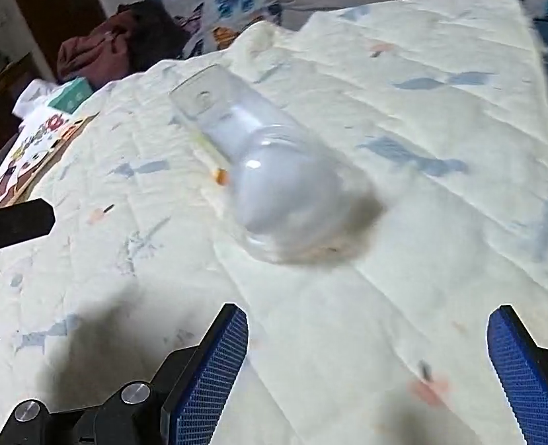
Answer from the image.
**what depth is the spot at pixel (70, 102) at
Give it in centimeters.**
Depth: 73.1 centimeters.

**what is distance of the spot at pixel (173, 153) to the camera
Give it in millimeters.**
The camera is 412 millimeters from the spot at pixel (173, 153).

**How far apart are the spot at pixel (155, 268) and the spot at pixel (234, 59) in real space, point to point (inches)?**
Around 14.0 inches.

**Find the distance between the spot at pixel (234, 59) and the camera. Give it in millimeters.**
Close to 537 millimeters.

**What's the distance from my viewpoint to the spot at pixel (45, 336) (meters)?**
Close to 0.296 meters.

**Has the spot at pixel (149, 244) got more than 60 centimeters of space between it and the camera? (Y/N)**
N

